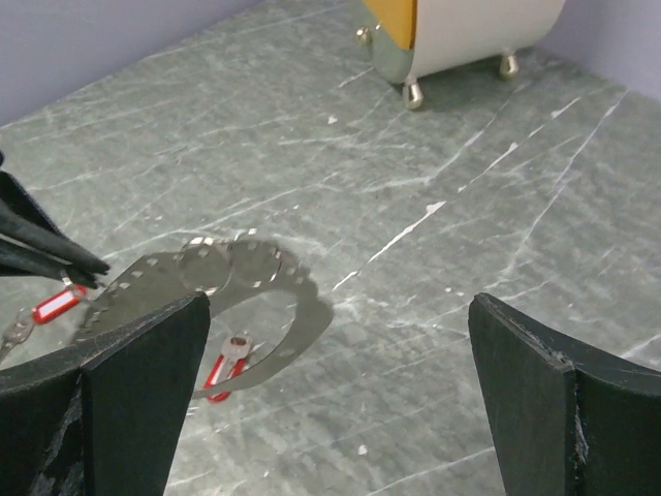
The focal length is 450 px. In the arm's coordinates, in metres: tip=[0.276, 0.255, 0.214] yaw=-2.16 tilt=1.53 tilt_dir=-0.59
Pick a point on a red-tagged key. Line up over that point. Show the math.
Red-tagged key: at (63, 300)
Where the gripper would land: (378, 453)
Offset right in the picture: about -0.286 m
Offset up in the picture: about 0.136 m
Picture right, in the arm's axes = (cos(yaw), sin(yaw)) = (cos(-2.16), sin(-2.16)) = (-0.556, -0.831)
Picture up, in the arm's axes = (-sin(yaw), cos(yaw)) = (0.831, -0.556)
Move = offset right * picture right + offset up * picture up = -0.286 * (-0.556, -0.831) + 0.136 * (0.831, -0.556) = (0.272, 0.162) m
Target = tip + move = (0.276, 0.255) + (0.272, 0.162) = (0.548, 0.417) m
Length of the move = sqrt(0.272^2 + 0.162^2) = 0.317 m
Lined up already (within 0.02 m)? 0.317 >= 0.02, so no
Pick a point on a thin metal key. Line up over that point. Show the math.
Thin metal key: at (18, 333)
Where the gripper would land: (378, 453)
Offset right in the picture: about -0.320 m
Offset up in the picture: about 0.106 m
Picture right, in the arm's axes = (cos(yaw), sin(yaw)) = (cos(-2.16), sin(-2.16)) = (-0.556, -0.831)
Picture up, in the arm's axes = (-sin(yaw), cos(yaw)) = (0.831, -0.556)
Move = offset right * picture right + offset up * picture up = -0.320 * (-0.556, -0.831) + 0.106 * (0.831, -0.556) = (0.266, 0.207) m
Target = tip + move = (0.276, 0.255) + (0.266, 0.207) = (0.542, 0.462) m
Length of the move = sqrt(0.266^2 + 0.207^2) = 0.337 m
Lined up already (within 0.02 m)? 0.337 >= 0.02, so no
